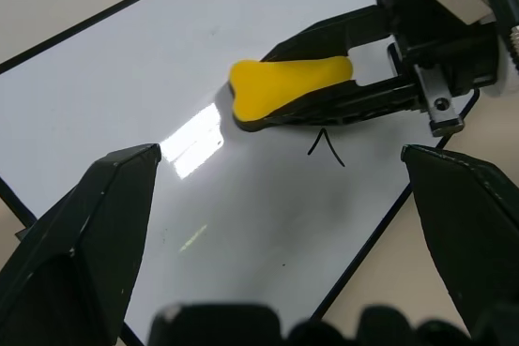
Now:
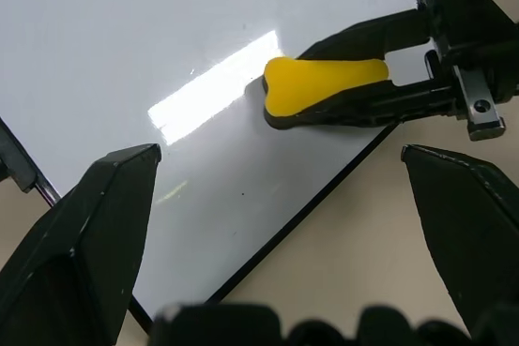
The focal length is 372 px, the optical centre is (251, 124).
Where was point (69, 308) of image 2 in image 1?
on the gripper
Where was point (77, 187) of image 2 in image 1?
on the gripper
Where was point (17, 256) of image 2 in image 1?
on the gripper
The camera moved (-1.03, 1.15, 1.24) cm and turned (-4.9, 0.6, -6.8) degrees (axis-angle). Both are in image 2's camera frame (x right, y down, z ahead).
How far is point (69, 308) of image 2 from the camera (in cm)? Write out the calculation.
Same point in image 1: it moves with the camera, so can't triangulate
Depth ≈ 6.1 cm
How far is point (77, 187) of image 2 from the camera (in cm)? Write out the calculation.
Same point in image 1: it moves with the camera, so can't triangulate
Depth ≈ 7.0 cm
